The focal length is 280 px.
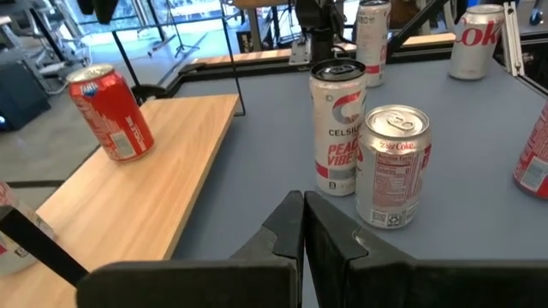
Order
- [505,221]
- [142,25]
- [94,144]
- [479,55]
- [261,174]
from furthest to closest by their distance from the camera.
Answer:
[142,25]
[94,144]
[479,55]
[261,174]
[505,221]

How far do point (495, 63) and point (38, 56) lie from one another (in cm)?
435.6

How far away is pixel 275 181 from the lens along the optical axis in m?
0.392

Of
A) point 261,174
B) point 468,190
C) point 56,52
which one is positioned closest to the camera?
point 468,190

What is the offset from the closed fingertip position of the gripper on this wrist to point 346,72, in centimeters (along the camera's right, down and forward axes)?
(5.8, -10.2, 16.1)

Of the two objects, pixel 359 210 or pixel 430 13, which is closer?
pixel 359 210

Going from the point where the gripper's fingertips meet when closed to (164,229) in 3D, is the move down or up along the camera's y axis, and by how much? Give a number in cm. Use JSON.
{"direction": "down", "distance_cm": 5.4}

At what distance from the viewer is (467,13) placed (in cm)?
50.2

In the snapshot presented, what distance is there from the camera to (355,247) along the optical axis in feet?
0.207

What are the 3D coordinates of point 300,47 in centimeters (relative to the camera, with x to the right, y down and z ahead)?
(6.5, -29.2, 73.7)

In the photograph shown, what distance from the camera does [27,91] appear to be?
262.4 cm

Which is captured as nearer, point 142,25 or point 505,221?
point 505,221

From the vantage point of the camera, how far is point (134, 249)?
0.866 ft

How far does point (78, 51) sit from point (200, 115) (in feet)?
13.759

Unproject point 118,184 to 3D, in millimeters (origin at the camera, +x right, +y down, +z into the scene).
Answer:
(-200, 35, 348)

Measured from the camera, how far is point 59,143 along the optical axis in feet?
7.359

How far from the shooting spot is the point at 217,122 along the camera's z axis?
1.462 ft

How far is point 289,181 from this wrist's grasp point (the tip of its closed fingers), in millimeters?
278

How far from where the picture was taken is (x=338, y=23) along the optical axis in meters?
0.615

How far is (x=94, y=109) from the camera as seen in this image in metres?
0.328

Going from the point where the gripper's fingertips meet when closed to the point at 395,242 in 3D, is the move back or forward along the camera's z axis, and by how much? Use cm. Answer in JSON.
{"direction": "forward", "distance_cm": 18.1}

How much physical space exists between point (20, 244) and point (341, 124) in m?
0.254

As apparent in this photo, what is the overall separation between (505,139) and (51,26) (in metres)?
4.596

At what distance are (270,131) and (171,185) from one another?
0.217m

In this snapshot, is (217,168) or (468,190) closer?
(468,190)

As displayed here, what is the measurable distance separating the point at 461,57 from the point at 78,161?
231.9 centimetres

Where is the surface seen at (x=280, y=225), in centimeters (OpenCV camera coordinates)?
(0.1, 1.9, 7.5)
